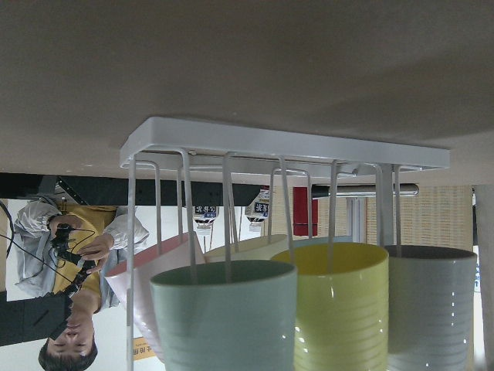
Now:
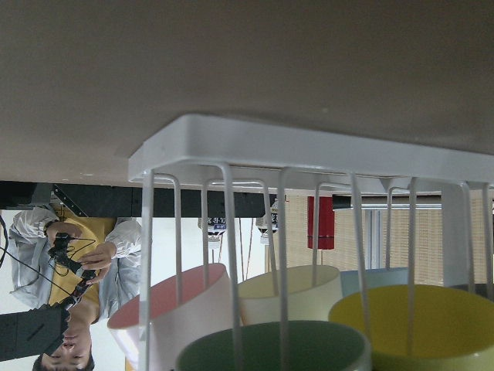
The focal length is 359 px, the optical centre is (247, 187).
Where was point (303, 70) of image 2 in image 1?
[206, 93]
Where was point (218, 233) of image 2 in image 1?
[209, 221]
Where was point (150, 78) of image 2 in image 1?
[124, 97]
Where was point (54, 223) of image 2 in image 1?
[56, 217]
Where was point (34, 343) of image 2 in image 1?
[40, 328]
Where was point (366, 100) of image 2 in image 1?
[255, 107]
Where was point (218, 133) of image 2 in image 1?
[172, 128]
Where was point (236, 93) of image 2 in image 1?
[176, 104]
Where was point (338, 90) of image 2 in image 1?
[233, 102]
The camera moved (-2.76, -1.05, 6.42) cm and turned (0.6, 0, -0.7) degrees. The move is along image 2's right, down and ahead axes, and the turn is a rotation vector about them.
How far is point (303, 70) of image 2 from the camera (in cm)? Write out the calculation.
In image 1: (206, 93)
Lens distortion: small
With the camera's turn undone = (206, 93) rotated by (-0.6, 0, 0.7) degrees = (207, 97)
Shift in x = 207 − 303 = -96 px
Pixels from centre = 207 − 247 = -40 px
Depth = (focal length × move right − pixels from centre × move ahead) / shift = (359 × (-2.76) − (-40) × 6.42) / (-96) = (-990.84 − (-256.8)) / (-96) = -734.04 / (-96) = 7.6 cm
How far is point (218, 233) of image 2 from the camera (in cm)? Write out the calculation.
In image 1: (209, 221)
Lens distortion: small
With the camera's turn undone = (209, 221) rotated by (-0.6, 0, 0.7) degrees = (209, 224)
Shift in x = 209 − 218 = -9 px, too small to triangulate
Depth by eye ≈ 73.2 cm
